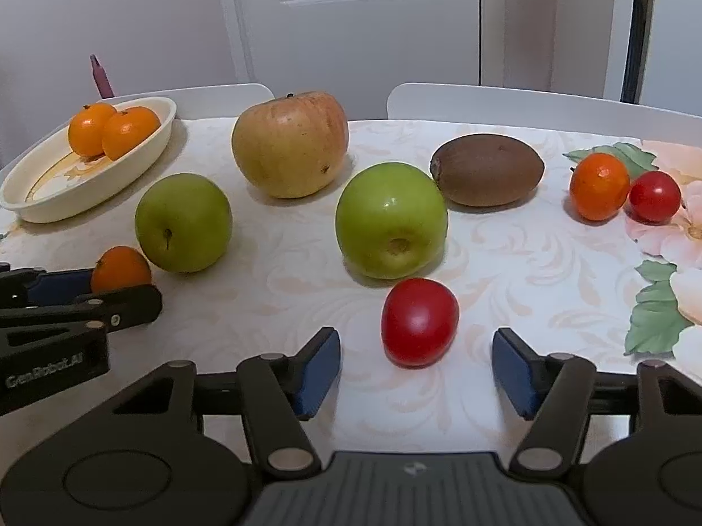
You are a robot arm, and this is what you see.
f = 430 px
### Tell me if the red tomato is wider than 5.9 cm.
A) No B) Yes
A) No

### Distance from camera: which is greater, the red tomato or the kiwi?
A) the red tomato B) the kiwi
B) the kiwi

### Give the depth of the big yellow-red apple relative to the camera.
A) 23.0 cm B) 109.0 cm C) 38.6 cm D) 64.9 cm
A) 23.0 cm

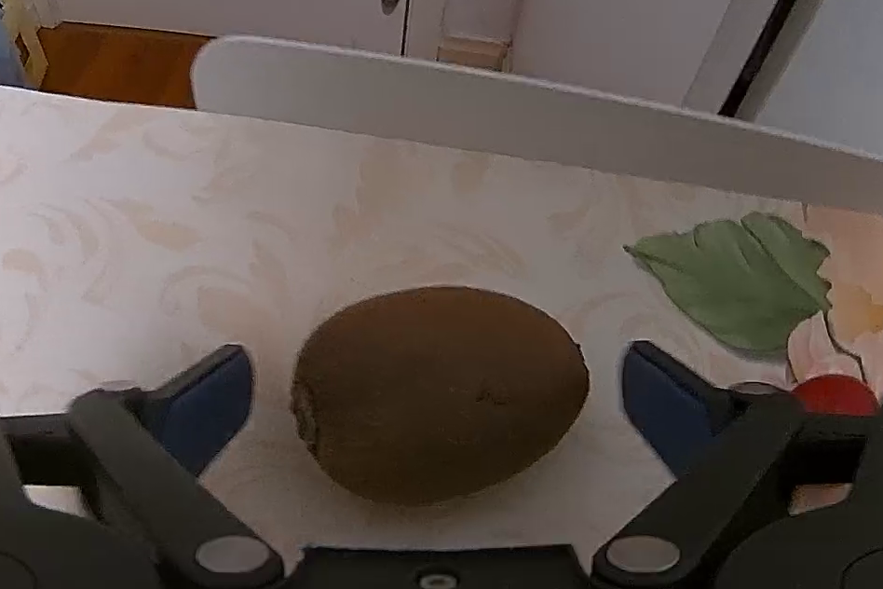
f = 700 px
### Tell me if the brown kiwi is wider than 5 cm.
A) No B) Yes
B) Yes

### Give the depth of the brown kiwi relative to the camera.
A) 6.5 cm B) 13.8 cm C) 3.1 cm
B) 13.8 cm

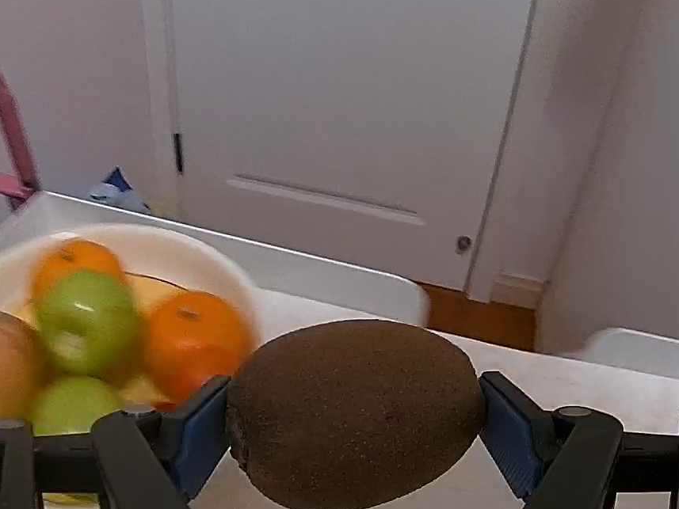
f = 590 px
### Give the depth of the cream fruit bowl relative to the camera.
A) 34.7 cm B) 49.7 cm
A) 34.7 cm

